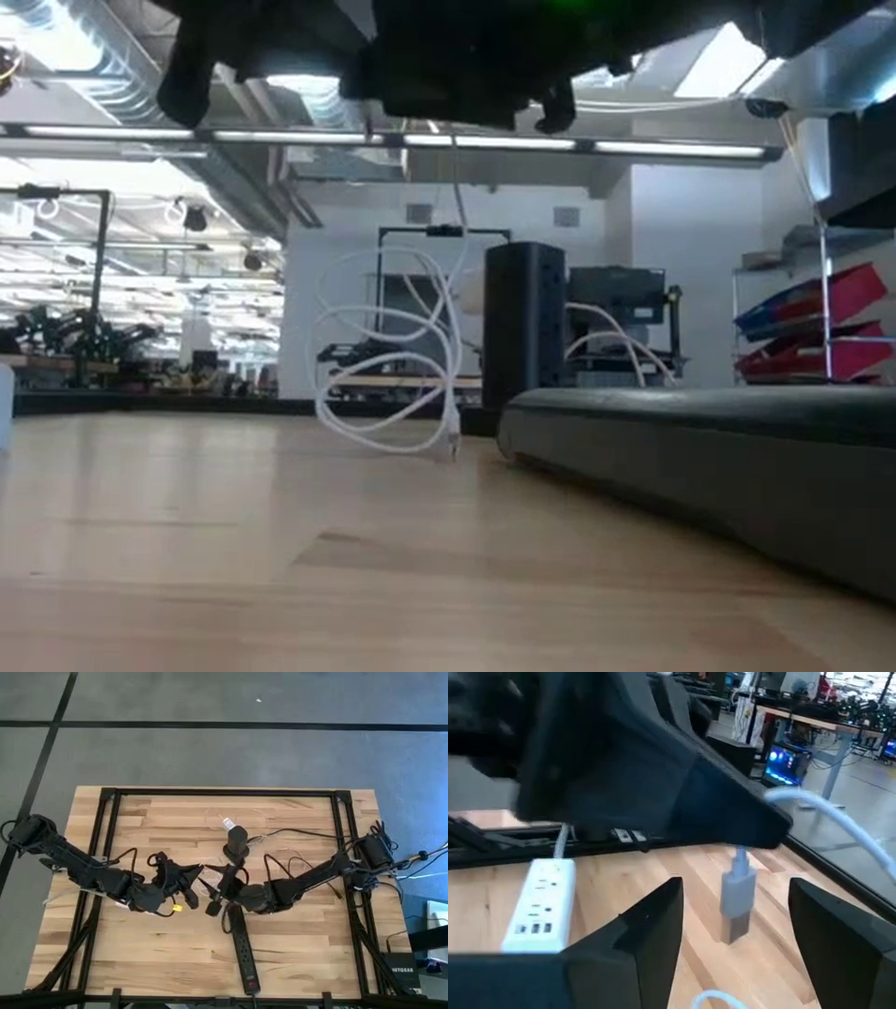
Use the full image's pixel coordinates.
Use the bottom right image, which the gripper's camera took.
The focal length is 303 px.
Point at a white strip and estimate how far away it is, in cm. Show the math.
Location: (539, 904)
Opposite edges: (518, 902), (572, 910)
Span in the image = √((572 - 518)² + (910 - 902)²) = 55 px
Physical span ≈ 5.2 cm
Distance from the camera = focal length × physical span / span in the image = 303 × 5.2 / 55 = 28.6 cm
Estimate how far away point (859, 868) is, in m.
2.235
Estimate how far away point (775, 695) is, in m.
3.666
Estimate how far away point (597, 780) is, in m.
0.099
